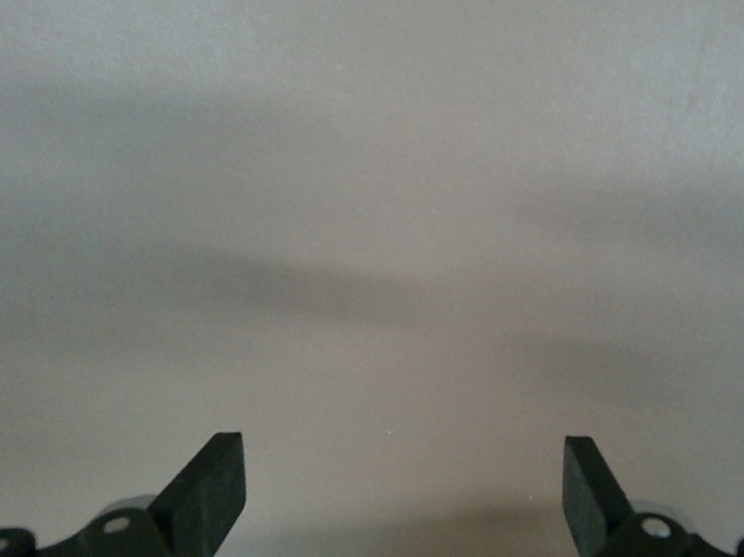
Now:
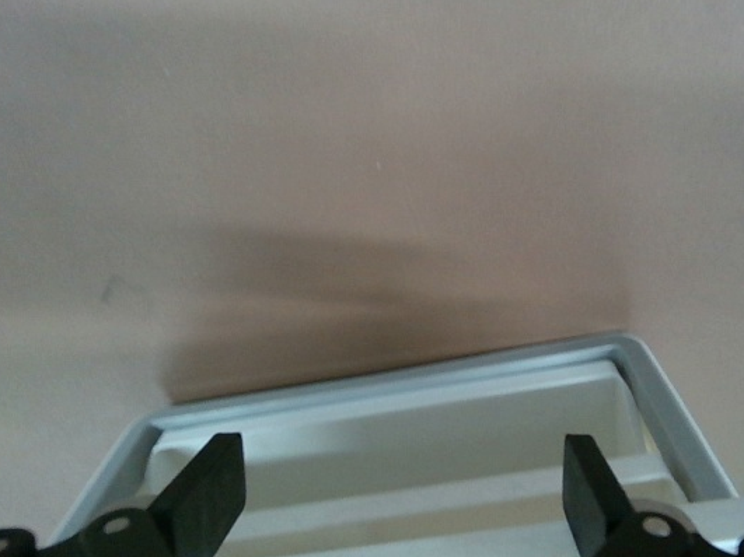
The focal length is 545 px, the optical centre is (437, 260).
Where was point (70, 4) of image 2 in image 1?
[335, 392]
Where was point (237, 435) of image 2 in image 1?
on the gripper
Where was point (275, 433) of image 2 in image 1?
out of view
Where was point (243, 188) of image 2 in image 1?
[427, 508]
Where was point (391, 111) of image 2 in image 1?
[546, 465]
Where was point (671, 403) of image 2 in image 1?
out of view
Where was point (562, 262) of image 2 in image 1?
out of view
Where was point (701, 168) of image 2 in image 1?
out of view
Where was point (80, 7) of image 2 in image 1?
[341, 394]
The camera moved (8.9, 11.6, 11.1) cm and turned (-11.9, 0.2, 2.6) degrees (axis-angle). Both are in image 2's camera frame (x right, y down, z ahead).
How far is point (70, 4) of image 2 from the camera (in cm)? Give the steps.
Match in image 1: (335, 392)
Lens distortion: small
Corrected for the turn = (335, 392) rotated by (11.9, -0.2, -2.6) degrees = (339, 281)
Disparity in y = 281 - 4 = 277 px
Pixels from centre = 281 - 260 = 21 px
Depth = (focal length · move down - pixels from centre · move ahead) / disparity = (545 · 11.6 - 21 · 11.1) / 277 = (6322 - 233.1) / 277 = 6088.9 / 277 = 22.0 cm
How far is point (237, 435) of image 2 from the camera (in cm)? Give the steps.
Match in image 1: it moves with the camera, so can't triangulate
Depth by eye ≈ 14.7 cm
